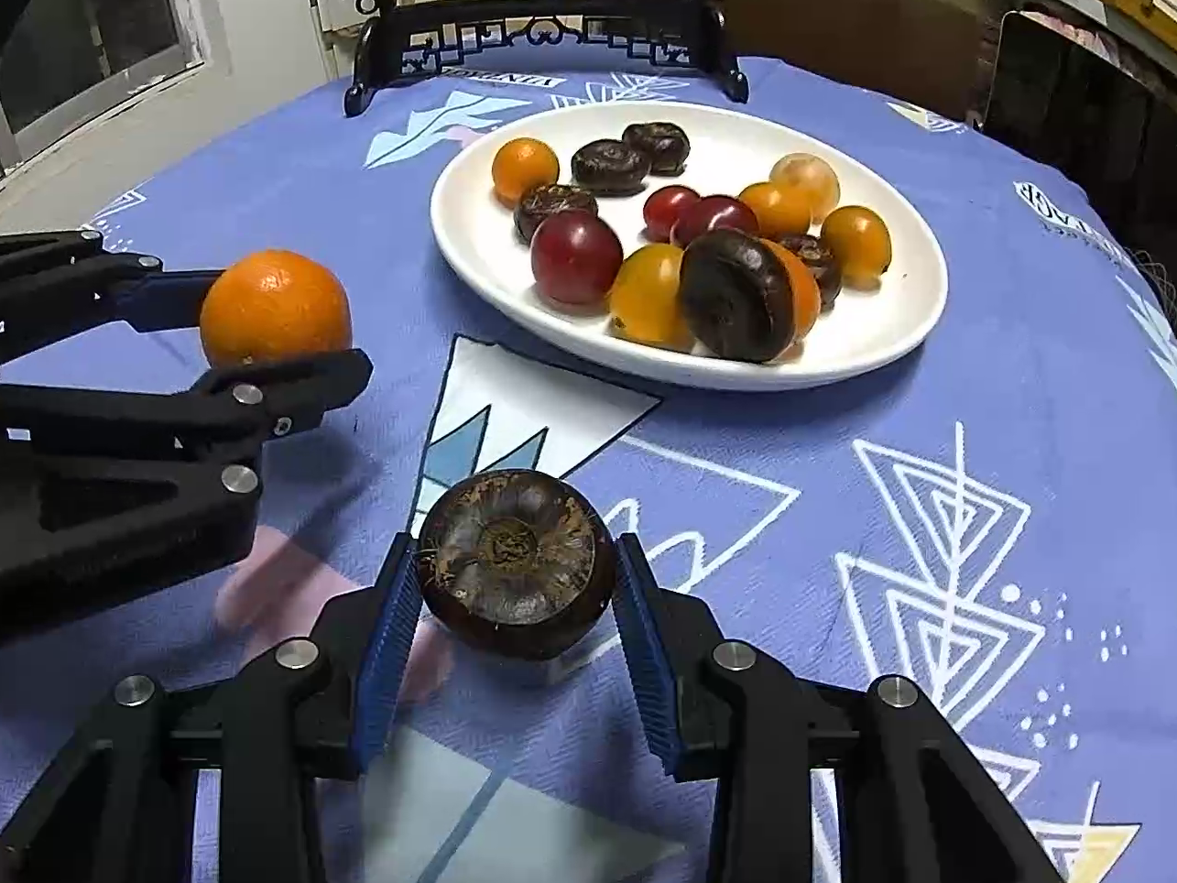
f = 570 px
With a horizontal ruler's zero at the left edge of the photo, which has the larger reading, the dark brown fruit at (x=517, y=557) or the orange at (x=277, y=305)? the dark brown fruit
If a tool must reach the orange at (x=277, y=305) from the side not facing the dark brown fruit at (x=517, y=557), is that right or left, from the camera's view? left
